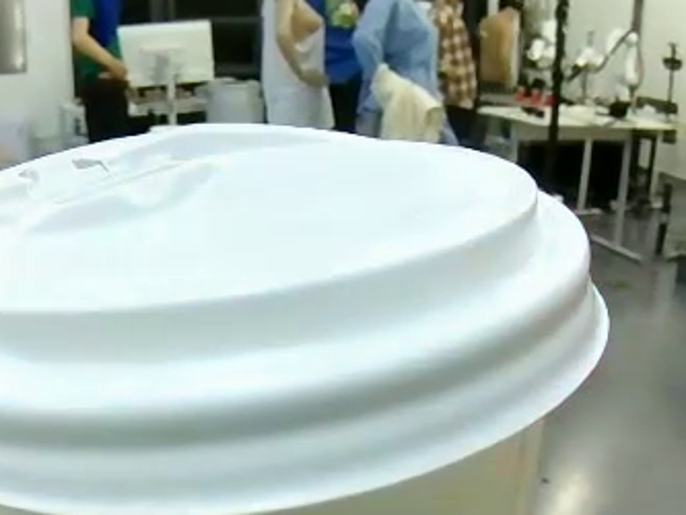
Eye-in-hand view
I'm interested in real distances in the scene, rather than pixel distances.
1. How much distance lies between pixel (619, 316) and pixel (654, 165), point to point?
Around 2.44 m
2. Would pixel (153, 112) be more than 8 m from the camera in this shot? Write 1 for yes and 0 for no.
0
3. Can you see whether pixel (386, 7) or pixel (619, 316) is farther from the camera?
Pixel (619, 316)
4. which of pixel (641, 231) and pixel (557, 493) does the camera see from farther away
Pixel (641, 231)
